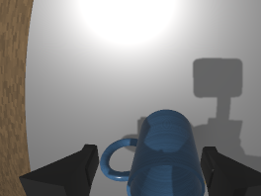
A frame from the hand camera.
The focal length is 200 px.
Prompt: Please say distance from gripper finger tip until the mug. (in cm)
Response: 10.4

